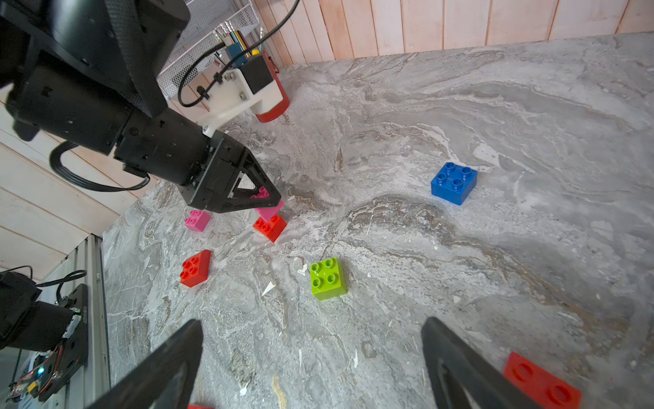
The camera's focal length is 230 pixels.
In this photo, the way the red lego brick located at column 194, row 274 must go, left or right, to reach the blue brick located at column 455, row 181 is right.
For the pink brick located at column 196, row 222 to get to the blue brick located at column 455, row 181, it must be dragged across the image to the right.
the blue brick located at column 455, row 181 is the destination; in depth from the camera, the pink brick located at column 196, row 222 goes closer
